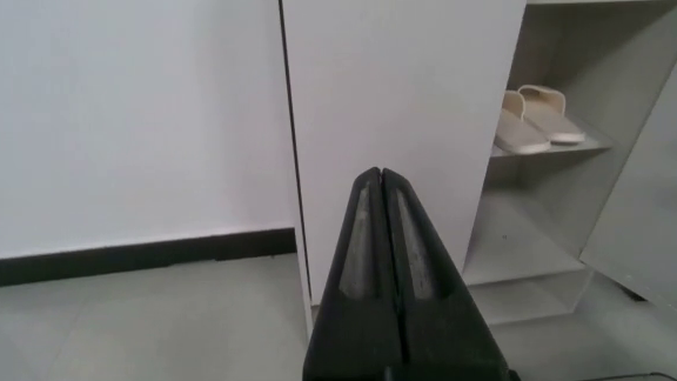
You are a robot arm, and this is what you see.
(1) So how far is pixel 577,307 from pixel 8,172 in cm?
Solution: 78
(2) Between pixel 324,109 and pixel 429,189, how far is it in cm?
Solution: 13
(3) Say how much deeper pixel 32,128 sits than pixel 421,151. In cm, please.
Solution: 12
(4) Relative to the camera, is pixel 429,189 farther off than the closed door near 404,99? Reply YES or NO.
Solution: YES
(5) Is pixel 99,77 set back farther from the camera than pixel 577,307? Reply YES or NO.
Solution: NO
